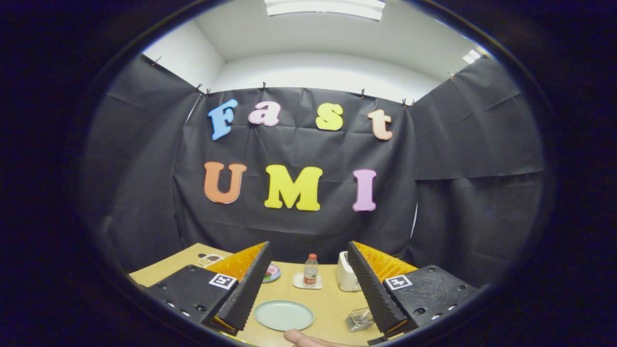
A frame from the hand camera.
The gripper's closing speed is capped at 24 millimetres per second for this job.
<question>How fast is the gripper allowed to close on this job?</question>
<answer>It may close at up to 24 millimetres per second.</answer>
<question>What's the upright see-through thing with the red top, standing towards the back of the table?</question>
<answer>A bottle</answer>
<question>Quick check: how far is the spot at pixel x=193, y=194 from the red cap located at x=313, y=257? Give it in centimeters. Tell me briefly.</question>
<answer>Straight line: 99.6 centimeters.</answer>
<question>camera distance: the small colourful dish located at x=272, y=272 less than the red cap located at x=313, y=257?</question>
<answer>no</answer>
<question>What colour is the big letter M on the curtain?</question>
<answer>Yellow</answer>
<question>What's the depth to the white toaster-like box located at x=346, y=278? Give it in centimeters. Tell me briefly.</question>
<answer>That's 48.7 centimeters.</answer>
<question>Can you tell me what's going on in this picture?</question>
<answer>A two-jawed gripper is held over a light wooden table with a plate, a bottle and other items, in front of a black curtain decorated with colourful letters.</answer>
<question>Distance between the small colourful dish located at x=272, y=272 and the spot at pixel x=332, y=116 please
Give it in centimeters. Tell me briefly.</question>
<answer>I get 121.1 centimeters.</answer>
